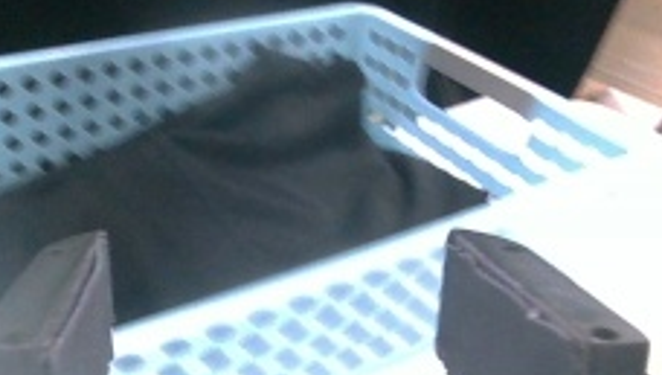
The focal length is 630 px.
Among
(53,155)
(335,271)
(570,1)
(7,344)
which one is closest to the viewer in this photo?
(7,344)

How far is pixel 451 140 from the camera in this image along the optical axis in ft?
1.209

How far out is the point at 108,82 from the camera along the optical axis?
34.0 centimetres

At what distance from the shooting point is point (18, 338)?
0.064m

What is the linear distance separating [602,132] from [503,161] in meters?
0.052

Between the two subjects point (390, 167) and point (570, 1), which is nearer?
point (390, 167)

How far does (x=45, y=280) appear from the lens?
0.263ft

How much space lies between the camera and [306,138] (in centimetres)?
36.7

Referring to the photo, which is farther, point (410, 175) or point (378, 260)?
point (410, 175)

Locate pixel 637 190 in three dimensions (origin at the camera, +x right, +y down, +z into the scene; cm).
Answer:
(18.7, 0.3, 43.1)

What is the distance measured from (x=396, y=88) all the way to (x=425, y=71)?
22mm

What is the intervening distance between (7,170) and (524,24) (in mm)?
1048

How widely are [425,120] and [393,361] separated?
157 mm

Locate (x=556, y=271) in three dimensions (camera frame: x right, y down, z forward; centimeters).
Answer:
(3.0, 1.2, 9.2)

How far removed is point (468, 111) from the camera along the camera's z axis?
492mm

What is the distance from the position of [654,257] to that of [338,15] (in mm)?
226

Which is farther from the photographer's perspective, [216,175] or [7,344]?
[216,175]

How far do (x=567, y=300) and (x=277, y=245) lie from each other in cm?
23.3

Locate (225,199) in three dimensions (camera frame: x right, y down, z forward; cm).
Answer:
(-5.6, 0.6, 33.0)

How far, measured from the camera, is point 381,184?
35.4cm

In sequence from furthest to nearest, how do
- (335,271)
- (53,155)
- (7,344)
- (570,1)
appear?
(570,1)
(53,155)
(335,271)
(7,344)

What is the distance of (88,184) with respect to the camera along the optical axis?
331 mm

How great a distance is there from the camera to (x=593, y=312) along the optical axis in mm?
80
